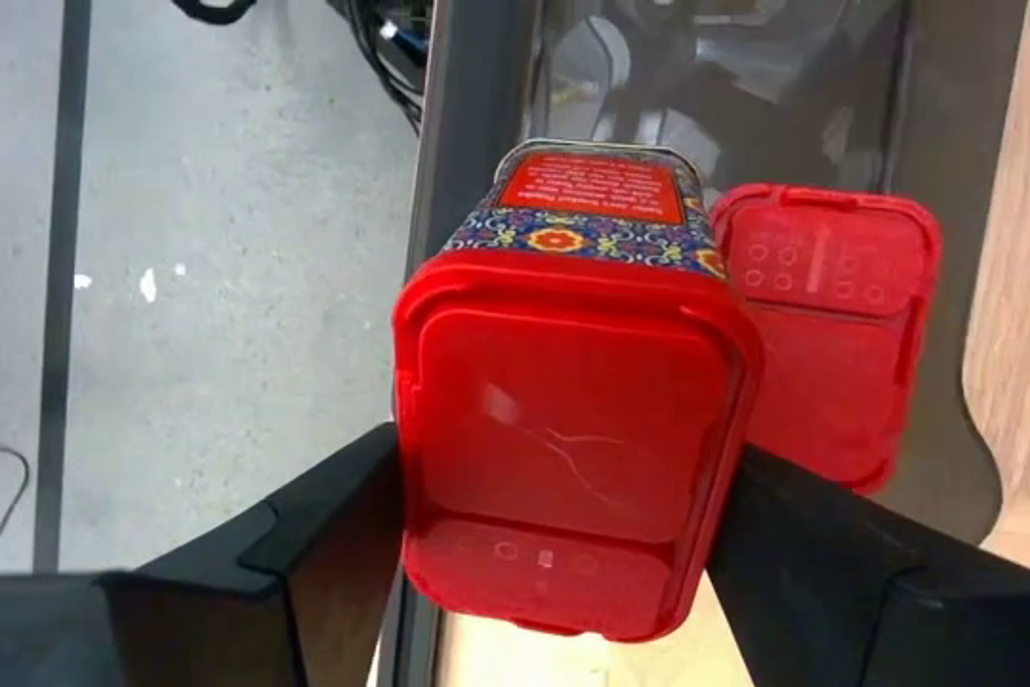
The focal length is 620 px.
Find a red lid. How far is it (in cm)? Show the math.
Location: (582, 361)
Opposite edges: (398, 424), (733, 466)
Apparent size = √((733 − 398)² + (466 − 424)²) = 338 px
Real size ≈ 4.6 cm
Depth = focal length × real size / apparent size = 620 × 4.6 / 338 = 8.4 cm
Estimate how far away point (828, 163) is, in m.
0.206
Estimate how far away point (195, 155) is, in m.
1.219
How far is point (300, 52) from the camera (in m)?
1.155
